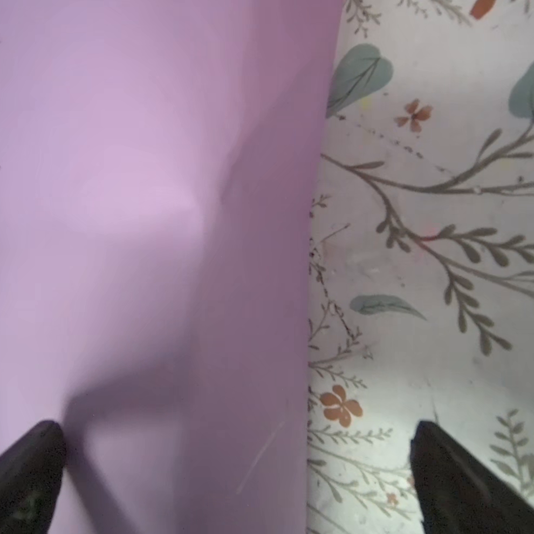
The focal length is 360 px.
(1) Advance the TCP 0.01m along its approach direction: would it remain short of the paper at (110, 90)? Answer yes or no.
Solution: Yes.
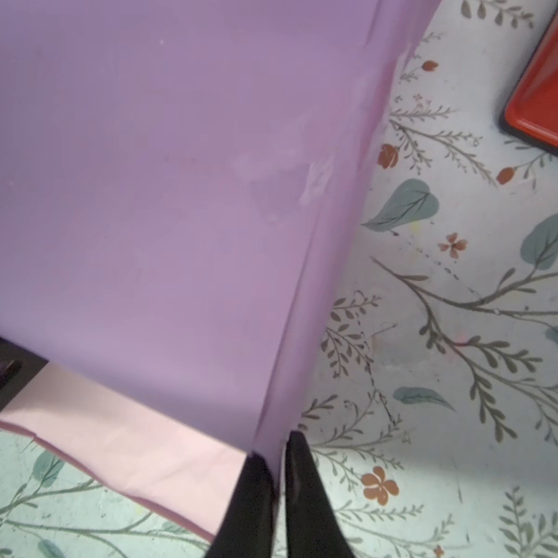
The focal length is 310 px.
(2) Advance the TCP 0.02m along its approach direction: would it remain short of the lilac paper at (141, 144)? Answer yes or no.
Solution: Yes.
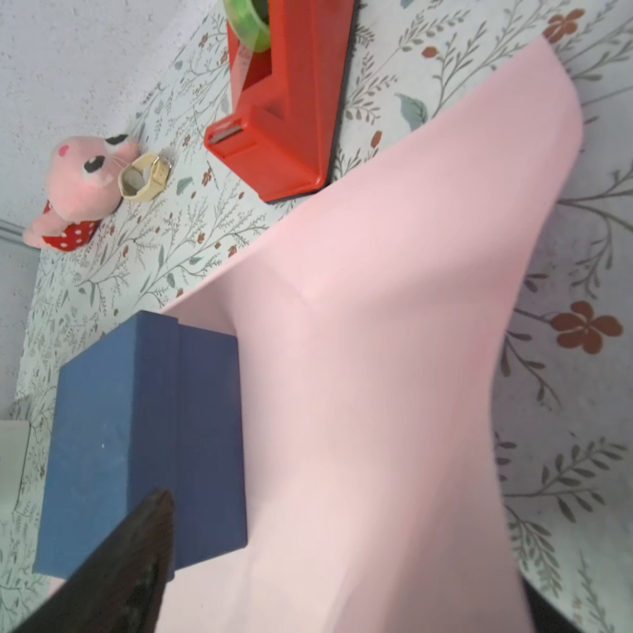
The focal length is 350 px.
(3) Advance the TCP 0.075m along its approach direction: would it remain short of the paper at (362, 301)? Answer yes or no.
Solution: Yes.
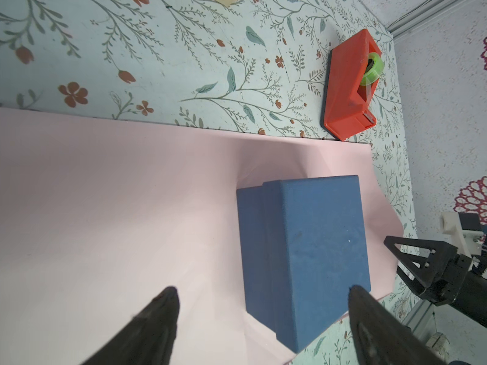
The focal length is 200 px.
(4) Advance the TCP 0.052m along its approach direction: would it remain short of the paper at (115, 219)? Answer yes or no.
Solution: Yes.
